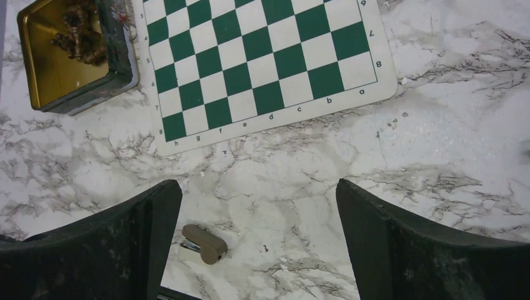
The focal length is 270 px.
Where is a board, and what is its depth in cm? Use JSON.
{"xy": [254, 65], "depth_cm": 35.5}
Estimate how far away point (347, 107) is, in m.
0.32
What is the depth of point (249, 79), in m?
0.36
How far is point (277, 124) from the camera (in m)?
0.34
